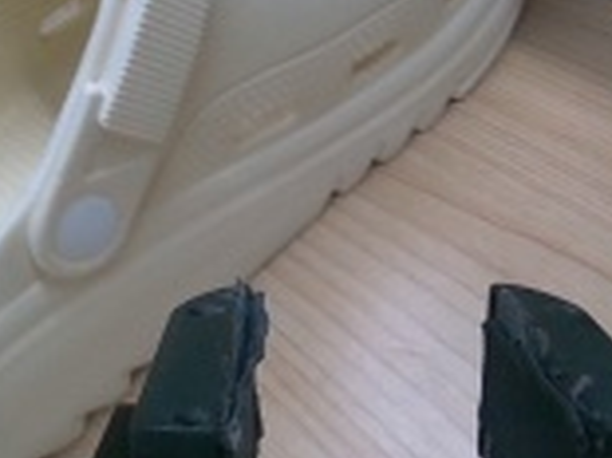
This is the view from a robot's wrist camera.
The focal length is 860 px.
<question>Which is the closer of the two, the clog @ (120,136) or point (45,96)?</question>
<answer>the clog @ (120,136)</answer>
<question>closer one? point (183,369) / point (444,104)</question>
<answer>point (183,369)</answer>
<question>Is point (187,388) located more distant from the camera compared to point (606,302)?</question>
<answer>no</answer>
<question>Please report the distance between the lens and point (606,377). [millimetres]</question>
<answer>80 mm</answer>
